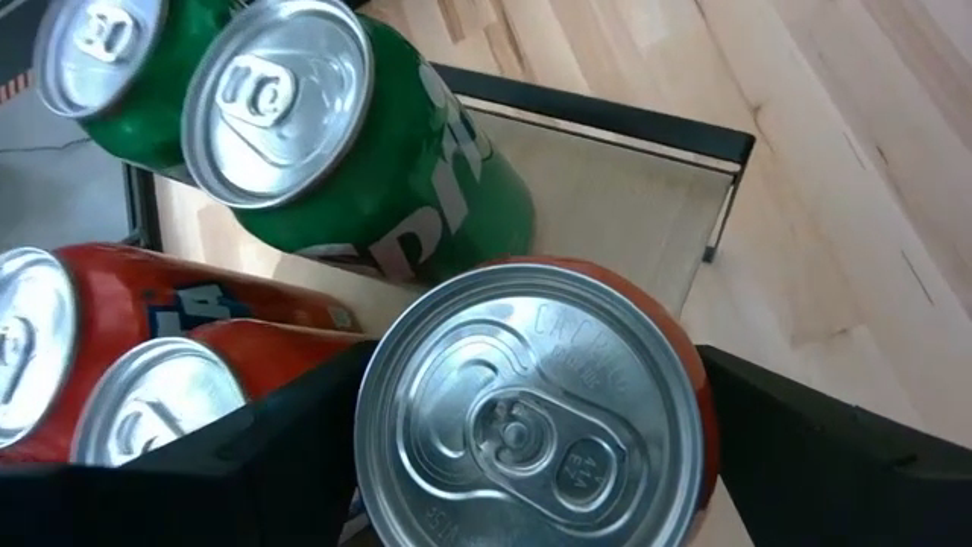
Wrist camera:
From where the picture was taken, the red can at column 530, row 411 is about 7.8 centimeters away.
